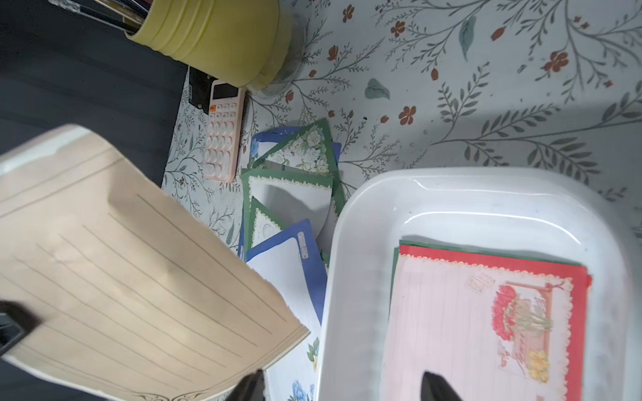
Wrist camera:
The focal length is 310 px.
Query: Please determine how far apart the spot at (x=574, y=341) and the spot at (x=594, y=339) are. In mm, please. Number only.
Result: 9
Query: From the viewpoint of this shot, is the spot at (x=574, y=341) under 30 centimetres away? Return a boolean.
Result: true
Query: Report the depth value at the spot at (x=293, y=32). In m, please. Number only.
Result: 0.355
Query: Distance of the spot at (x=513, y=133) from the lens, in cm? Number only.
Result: 20.3
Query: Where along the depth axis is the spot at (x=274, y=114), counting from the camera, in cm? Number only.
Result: 40.2
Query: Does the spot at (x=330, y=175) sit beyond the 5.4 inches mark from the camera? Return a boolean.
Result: true
